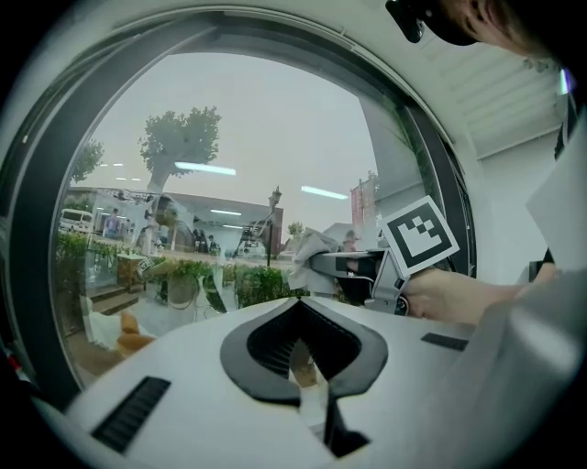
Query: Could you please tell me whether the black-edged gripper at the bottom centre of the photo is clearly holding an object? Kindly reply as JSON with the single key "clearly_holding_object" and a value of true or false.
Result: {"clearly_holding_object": false}
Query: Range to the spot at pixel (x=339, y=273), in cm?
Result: Around 17.3 cm
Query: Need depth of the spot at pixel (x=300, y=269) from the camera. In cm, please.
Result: Around 20.4 cm
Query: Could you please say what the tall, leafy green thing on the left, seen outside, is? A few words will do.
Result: A tree
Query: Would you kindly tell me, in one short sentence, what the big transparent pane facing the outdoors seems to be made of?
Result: It seems to be made of glass.
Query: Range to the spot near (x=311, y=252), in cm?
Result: Around 19.8 cm
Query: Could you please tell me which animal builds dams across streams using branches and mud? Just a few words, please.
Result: The beaver
